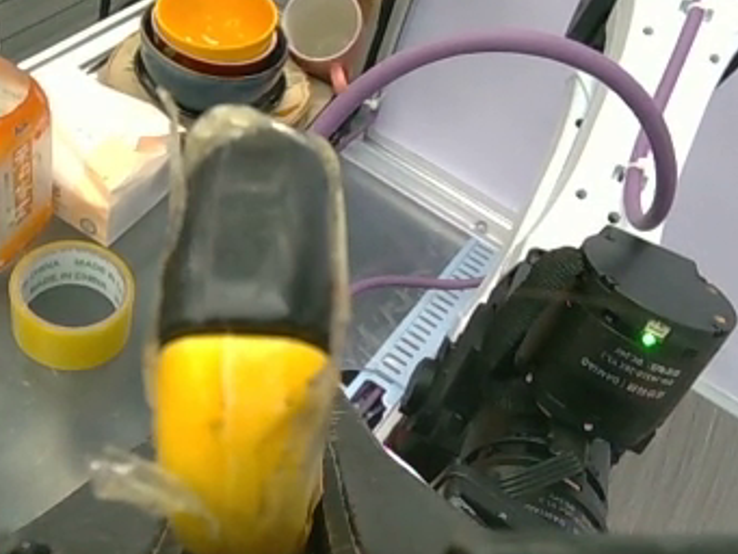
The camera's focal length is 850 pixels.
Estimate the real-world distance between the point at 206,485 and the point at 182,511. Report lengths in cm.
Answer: About 0.5 cm apart.
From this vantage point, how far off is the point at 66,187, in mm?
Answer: I'd say 663 mm.
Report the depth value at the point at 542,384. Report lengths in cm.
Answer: 30.5 cm.
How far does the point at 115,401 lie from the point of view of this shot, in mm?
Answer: I'd say 608 mm.
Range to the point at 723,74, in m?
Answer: Its depth is about 0.470 m.
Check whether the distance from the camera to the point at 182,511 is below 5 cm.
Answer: no
